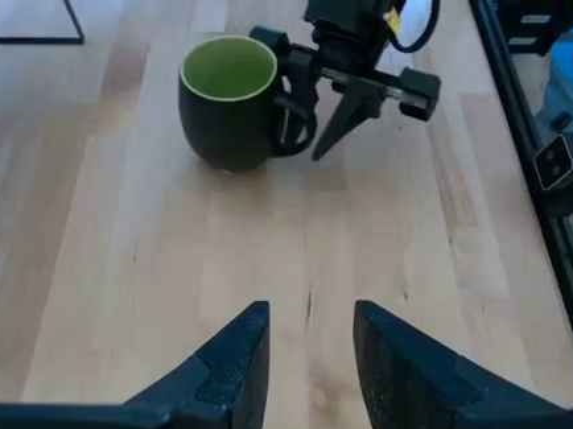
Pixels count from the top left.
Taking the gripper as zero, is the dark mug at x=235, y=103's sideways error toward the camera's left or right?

left

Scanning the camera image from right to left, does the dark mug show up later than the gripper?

yes

